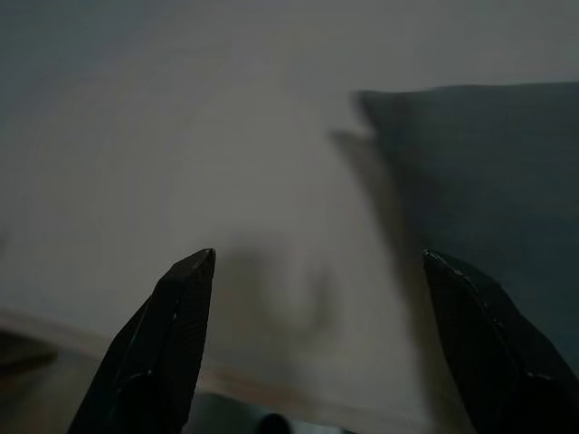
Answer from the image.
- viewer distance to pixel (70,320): 24.1 cm
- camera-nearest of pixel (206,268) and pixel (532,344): Pixel (532,344)
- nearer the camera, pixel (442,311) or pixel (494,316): Pixel (494,316)
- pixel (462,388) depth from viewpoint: 8.3 cm
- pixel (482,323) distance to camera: 8.0 cm
